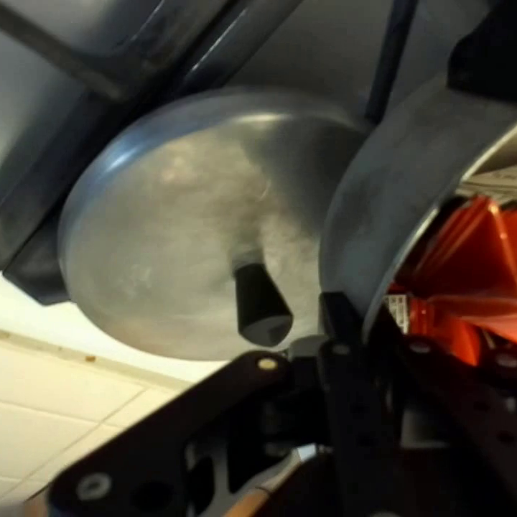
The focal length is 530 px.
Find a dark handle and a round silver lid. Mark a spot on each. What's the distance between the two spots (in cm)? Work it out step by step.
Dark handle: at (263, 311), depth: about 20.3 cm
Round silver lid: at (199, 199), depth: about 19.5 cm
Offset across the image: about 4.8 cm
Depth offset = 20.3 - 19.5 = 0.8 cm
Straight-line distance = sqrt(offset across the image^2 + depth offset^2) = sqrt(4.8^2 + 0.8^2) = 4.9 cm
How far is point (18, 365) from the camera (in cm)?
31.6
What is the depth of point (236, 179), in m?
0.191
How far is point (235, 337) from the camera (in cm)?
26.5
